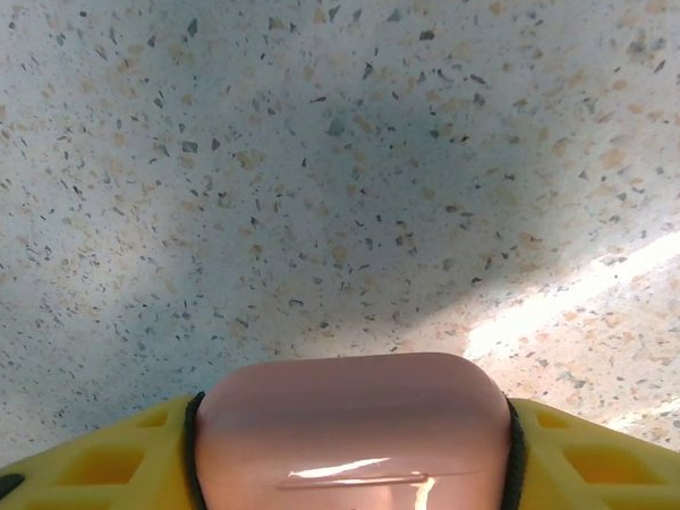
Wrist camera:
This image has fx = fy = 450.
Input: From where this photo was taken, how far away is the spot at x=270, y=393?
Output: The depth is 79mm.
Input: What's the camera's distance to the spot at x=642, y=389?
Output: 113mm or so.
Input: Check whether the spot at x=166, y=257 lies at a greater depth than the spot at x=340, y=218. (yes/no)
Output: Yes.
Input: distance camera the spot at x=197, y=172
Output: The spot at x=197, y=172 sits about 119mm away.
